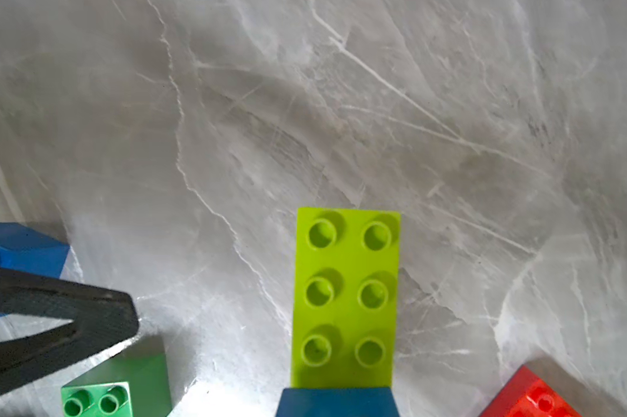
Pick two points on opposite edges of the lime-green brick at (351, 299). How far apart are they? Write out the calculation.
Real size ≈ 3.1 cm
Edges: (294, 297), (396, 302)
Size in the image = sqrt((396 - 294)^2 + (302 - 297)^2) = 102 px
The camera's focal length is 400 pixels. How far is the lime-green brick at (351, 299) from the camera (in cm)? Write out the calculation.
Depth = focal length * real size / size in the image = 400 * 3.1 / 102 = 12.2 cm
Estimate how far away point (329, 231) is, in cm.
11.9
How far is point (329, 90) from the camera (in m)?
0.210
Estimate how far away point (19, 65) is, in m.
0.208
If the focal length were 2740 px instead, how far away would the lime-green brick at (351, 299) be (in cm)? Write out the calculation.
Depth = focal length * real size / size in the image = 2740 * 3.1 / 102 = 83.3 cm
